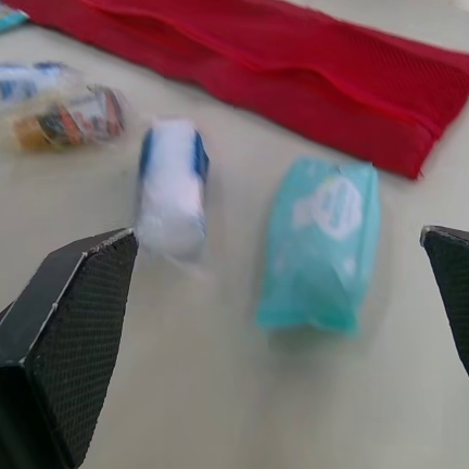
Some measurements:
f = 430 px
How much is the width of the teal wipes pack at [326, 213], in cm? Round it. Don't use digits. five centimetres
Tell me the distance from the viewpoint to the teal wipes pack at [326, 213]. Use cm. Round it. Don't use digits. nineteen centimetres
